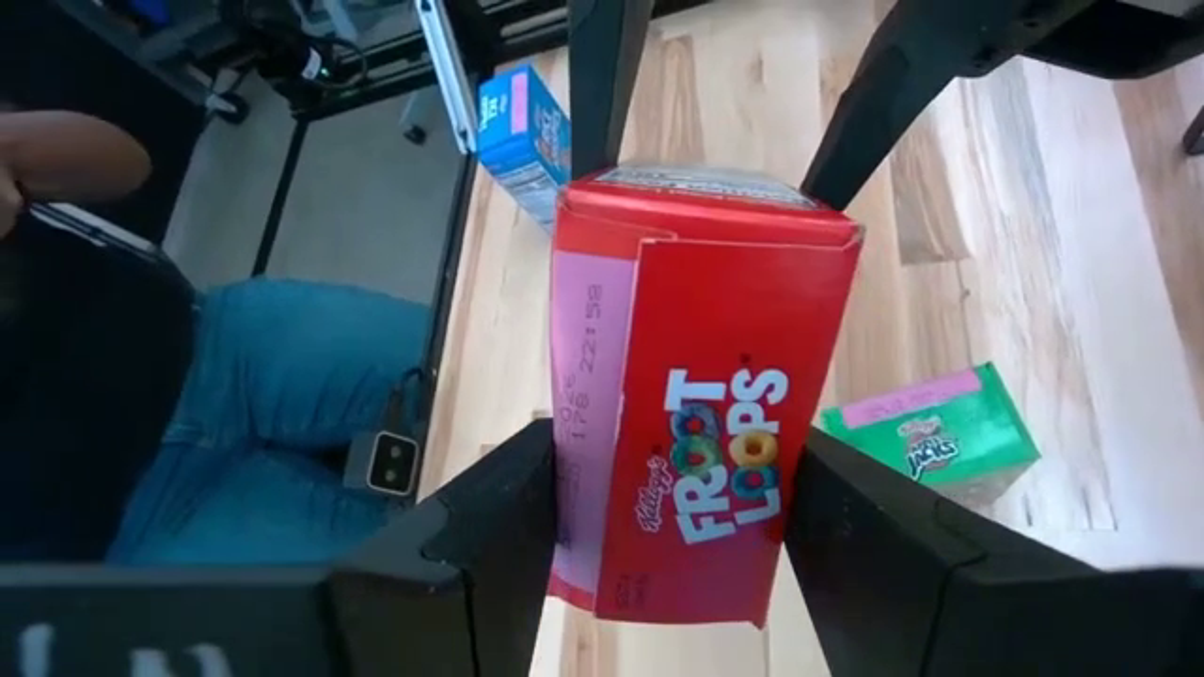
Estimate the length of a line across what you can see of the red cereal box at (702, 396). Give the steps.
Actual size ≈ 3.8 cm
Endpoints: (554, 390), (817, 402)
Apparent size = √((817 − 554)² + (402 − 390)²) = 263 px
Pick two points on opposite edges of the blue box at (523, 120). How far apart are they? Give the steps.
Actual size ≈ 10.0 cm
Endpoints: (523, 66), (523, 209)
Apparent size = 209 − 66 = 143 px
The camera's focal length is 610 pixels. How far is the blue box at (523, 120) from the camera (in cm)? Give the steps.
Distance from the camera = focal length × actual size / apparent size = 610 × 10.0 / 143 = 42.7 cm
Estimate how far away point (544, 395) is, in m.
0.475
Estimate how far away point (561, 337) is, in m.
0.086
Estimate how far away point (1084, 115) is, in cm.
38.5
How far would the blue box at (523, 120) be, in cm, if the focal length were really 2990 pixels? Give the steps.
Distance from the camera = focal length × actual size / apparent size = 2990 × 10.0 / 143 = 209.1 cm
